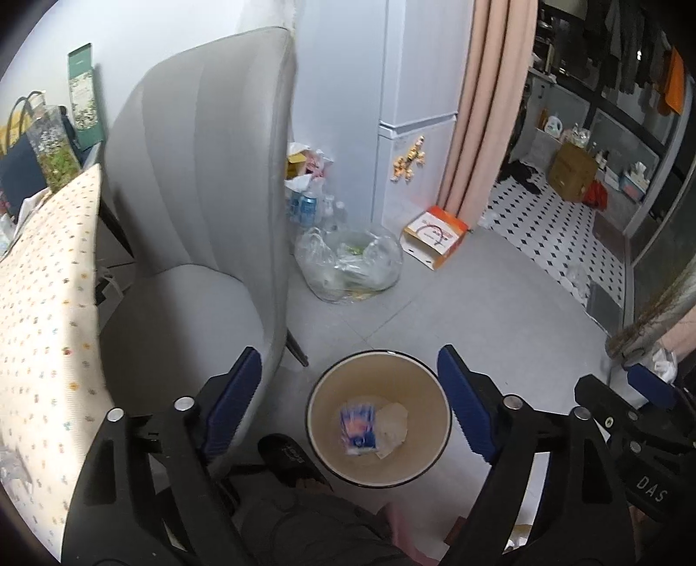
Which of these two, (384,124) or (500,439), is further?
(384,124)

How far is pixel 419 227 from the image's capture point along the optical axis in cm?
111.9

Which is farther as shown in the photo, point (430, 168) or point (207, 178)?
point (430, 168)

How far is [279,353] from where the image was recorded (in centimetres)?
45.9

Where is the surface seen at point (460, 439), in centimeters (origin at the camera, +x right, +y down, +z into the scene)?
(36.5, 51.8, 69.6)

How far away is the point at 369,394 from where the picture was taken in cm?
60.6

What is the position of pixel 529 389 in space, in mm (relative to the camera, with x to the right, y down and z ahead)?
(688, 416, 777)

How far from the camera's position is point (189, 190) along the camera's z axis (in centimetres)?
41.9

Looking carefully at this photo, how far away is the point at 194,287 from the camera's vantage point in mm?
503

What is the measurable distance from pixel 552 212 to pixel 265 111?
80.87 inches

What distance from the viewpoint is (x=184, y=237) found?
0.50 m

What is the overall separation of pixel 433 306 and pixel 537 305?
543mm

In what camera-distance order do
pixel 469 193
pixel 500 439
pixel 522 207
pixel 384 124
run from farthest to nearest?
pixel 522 207
pixel 469 193
pixel 384 124
pixel 500 439

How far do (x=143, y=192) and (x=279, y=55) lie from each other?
1.283 feet

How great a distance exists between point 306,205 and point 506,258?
3.259ft

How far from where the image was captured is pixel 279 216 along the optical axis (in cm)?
30.2

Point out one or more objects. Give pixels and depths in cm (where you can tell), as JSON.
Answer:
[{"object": "grey chair", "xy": [196, 174], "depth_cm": 39.8}, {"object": "flowered tablecloth", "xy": [44, 305]}, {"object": "round cream trash bin", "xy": [418, 388], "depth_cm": 48.6}]

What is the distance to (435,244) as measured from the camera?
1064mm
